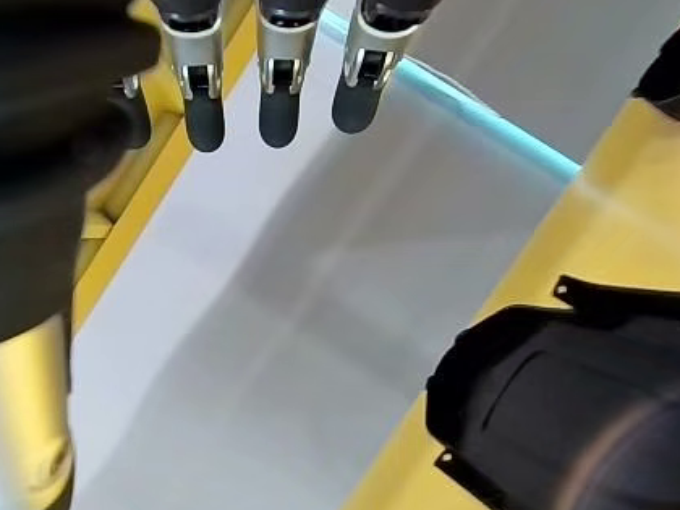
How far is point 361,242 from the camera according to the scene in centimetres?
73.1

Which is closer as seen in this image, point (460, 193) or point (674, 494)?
point (674, 494)

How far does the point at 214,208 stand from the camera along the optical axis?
71.5 cm

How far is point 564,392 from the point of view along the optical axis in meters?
0.312

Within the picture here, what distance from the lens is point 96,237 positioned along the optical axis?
1.438 feet

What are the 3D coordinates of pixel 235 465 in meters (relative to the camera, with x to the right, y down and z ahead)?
(-0.149, 0.298, 0.726)

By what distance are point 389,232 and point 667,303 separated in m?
0.478

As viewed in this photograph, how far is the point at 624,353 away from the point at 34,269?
29.8 cm

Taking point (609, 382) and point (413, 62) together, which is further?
point (413, 62)

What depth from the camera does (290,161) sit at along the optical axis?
0.721m

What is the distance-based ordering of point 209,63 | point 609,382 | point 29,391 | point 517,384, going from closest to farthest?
point 29,391 < point 209,63 < point 609,382 < point 517,384

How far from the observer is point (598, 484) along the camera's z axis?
0.849 ft

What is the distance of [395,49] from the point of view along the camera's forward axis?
137 mm

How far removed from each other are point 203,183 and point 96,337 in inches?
10.83

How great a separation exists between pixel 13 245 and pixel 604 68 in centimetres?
82.8

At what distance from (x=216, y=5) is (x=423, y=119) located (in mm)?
639

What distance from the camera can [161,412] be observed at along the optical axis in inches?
28.21

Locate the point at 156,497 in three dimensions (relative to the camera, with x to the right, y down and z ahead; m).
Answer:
(-0.263, 0.349, 0.720)

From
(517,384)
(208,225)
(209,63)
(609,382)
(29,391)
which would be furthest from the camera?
(208,225)

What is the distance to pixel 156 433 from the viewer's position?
717mm

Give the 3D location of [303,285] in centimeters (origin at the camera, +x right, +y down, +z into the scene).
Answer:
(-5.2, 4.3, 72.6)

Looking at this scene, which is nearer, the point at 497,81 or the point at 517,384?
the point at 517,384

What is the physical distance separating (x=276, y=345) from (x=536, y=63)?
525mm
